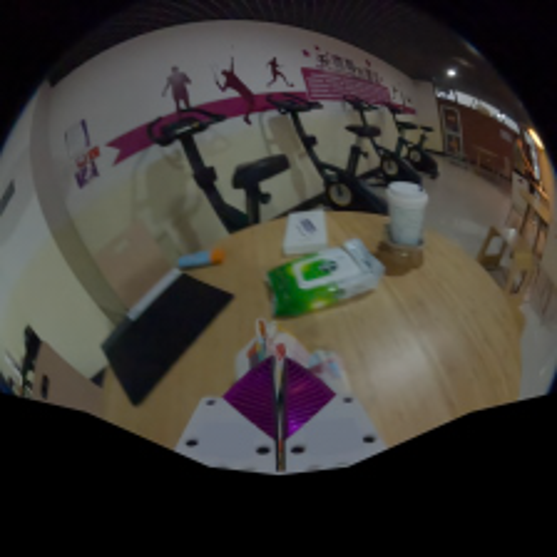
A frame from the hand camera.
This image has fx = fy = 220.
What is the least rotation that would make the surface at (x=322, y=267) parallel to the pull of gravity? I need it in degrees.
88

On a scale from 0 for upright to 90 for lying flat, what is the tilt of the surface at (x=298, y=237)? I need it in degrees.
87

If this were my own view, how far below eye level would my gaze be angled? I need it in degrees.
39

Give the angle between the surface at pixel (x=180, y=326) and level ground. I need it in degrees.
3

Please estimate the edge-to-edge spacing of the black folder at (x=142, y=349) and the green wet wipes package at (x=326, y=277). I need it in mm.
91

